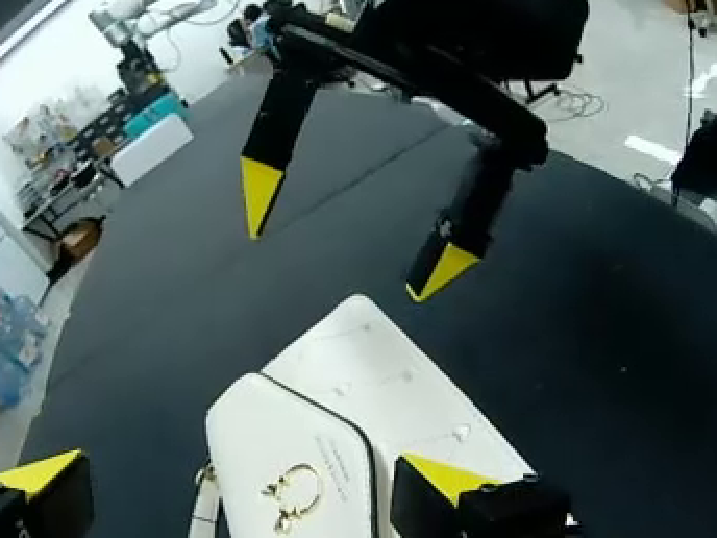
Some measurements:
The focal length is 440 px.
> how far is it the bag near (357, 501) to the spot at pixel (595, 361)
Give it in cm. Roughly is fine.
16cm.
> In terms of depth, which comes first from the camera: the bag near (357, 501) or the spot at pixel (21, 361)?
The bag near (357, 501).
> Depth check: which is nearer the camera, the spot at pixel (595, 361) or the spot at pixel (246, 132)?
The spot at pixel (595, 361).
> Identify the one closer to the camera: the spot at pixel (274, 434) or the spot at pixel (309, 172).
The spot at pixel (274, 434).
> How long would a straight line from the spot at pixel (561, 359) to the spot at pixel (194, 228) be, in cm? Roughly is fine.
61cm.
